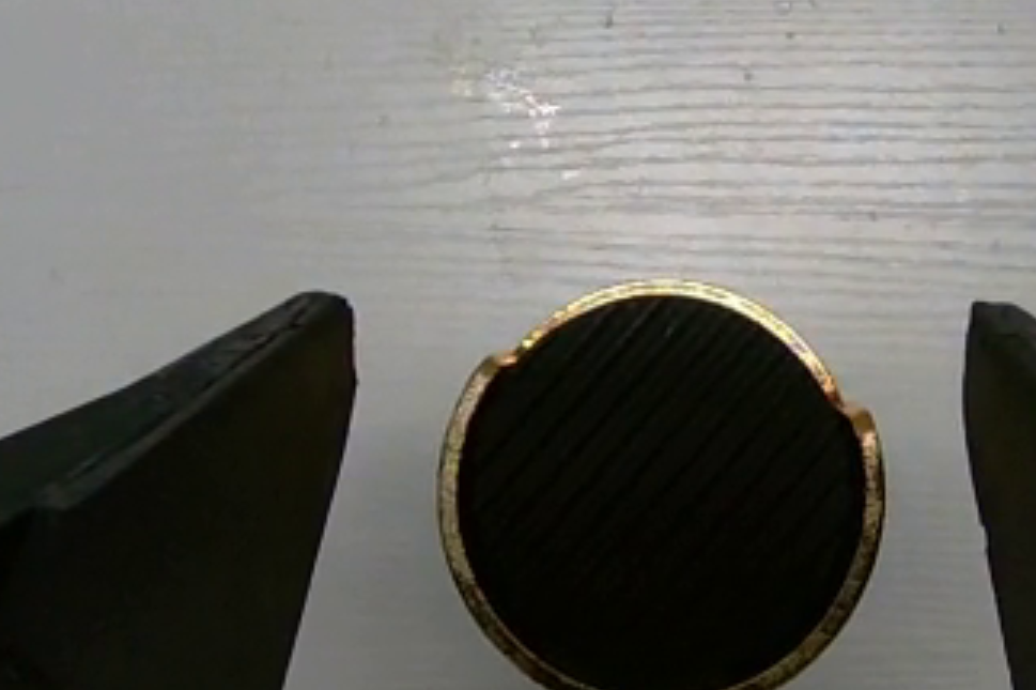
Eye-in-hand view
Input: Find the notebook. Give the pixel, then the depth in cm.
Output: notebook not found
